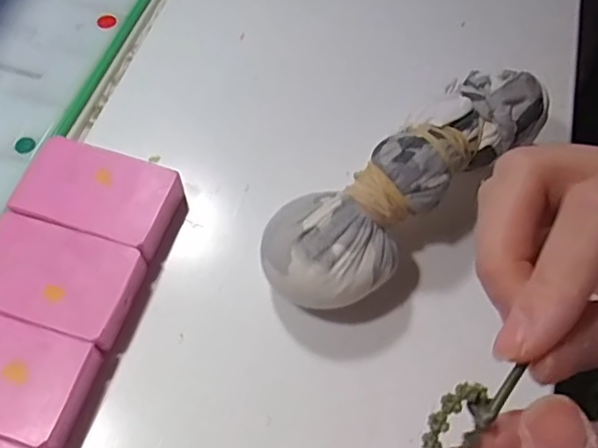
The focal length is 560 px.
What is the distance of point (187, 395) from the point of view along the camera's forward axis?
24.0 cm

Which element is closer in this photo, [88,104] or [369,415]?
[369,415]

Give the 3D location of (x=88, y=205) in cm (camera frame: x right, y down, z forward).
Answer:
(-9.8, -0.9, 26.1)

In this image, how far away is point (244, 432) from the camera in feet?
0.771

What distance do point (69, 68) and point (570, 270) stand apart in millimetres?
281

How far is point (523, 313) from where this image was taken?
0.139 meters

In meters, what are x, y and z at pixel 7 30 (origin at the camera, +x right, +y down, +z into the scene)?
(-0.169, -0.113, 0.323)

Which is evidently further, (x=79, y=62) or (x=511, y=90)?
(x=79, y=62)

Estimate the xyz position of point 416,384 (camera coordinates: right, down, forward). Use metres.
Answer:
(0.050, 0.069, 0.239)

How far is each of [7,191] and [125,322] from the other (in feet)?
0.300

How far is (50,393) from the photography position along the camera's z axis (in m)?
0.220

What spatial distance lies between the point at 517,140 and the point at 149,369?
19.7 centimetres

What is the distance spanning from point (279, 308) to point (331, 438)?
0.197 feet

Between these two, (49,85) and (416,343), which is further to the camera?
(49,85)

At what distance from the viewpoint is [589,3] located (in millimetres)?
877

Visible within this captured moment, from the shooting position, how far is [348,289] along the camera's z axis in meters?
0.235

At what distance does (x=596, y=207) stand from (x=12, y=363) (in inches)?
8.46

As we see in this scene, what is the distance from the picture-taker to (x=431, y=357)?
0.795 ft

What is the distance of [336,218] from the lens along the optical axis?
23.7 cm

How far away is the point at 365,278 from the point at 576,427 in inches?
4.60

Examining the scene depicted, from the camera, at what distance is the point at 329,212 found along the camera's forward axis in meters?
0.240

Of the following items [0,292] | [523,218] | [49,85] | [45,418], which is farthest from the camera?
[49,85]

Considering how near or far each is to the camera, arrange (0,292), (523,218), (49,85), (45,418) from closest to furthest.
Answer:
(523,218), (45,418), (0,292), (49,85)
